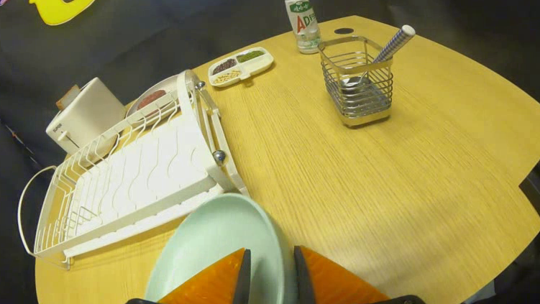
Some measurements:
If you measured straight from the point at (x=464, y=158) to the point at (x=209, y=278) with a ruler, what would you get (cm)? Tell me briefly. 26.1 cm or so.
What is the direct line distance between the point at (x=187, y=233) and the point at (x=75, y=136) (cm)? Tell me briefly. Close to 41.0 cm.
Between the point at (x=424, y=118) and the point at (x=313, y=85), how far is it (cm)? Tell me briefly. Somewhere around 19.5 cm.
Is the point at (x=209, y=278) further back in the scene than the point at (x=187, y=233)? No
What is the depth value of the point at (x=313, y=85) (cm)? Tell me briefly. The point at (x=313, y=85) sits about 37.9 cm away.
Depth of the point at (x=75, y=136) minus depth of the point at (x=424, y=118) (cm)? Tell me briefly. Roughly 13.9 cm farther from the camera.
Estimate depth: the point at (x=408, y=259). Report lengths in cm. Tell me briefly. It's about 14.5 cm away.
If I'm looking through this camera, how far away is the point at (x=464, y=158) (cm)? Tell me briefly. 18.8 cm.
